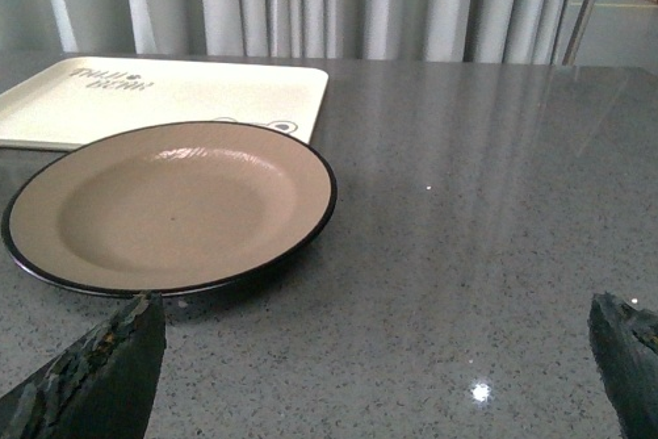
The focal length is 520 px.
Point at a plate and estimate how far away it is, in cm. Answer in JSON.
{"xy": [172, 209], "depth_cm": 40.2}
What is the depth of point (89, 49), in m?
0.821
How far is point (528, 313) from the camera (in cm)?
33.4
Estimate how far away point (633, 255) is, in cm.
38.7
